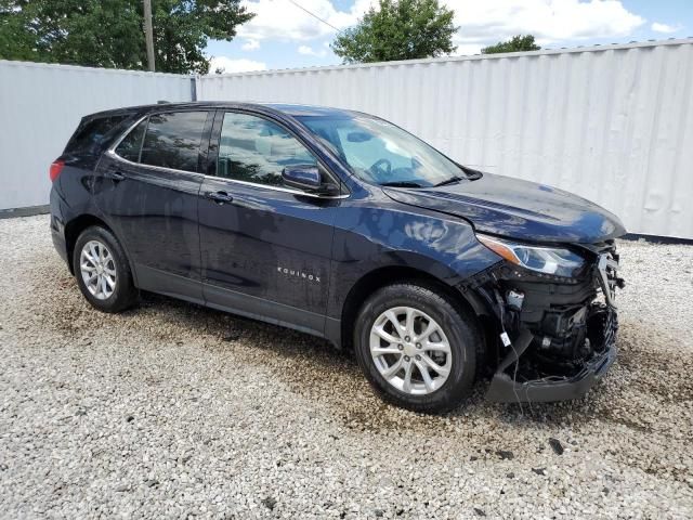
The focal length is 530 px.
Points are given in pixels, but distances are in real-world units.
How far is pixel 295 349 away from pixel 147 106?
2317 mm

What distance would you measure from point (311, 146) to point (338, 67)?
264 inches

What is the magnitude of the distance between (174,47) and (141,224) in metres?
25.1

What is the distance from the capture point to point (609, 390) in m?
3.34

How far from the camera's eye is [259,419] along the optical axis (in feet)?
9.90

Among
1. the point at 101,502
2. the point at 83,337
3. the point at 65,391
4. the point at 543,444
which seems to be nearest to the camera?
the point at 101,502

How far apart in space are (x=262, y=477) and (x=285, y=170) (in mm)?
1682

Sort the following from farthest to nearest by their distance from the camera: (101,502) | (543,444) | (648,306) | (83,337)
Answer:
(648,306)
(83,337)
(543,444)
(101,502)

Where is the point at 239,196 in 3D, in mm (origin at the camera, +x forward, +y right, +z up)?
(3512, -709, 421)

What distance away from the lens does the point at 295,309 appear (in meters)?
3.37

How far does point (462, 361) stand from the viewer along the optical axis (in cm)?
277

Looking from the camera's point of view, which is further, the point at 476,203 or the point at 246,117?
the point at 246,117

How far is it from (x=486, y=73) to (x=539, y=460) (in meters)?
6.85

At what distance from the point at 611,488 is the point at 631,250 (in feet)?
17.9

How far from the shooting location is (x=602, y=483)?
248 centimetres

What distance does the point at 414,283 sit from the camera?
2.94 metres

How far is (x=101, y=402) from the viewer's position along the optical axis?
317 centimetres

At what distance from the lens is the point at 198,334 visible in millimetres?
4215

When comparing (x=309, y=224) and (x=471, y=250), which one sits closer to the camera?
(x=471, y=250)

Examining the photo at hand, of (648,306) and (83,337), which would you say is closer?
(83,337)

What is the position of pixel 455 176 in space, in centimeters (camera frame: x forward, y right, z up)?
(379, 78, 60)

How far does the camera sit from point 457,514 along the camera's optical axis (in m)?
2.30

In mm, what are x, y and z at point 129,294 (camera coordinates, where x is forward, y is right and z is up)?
(4438, -1823, -286)
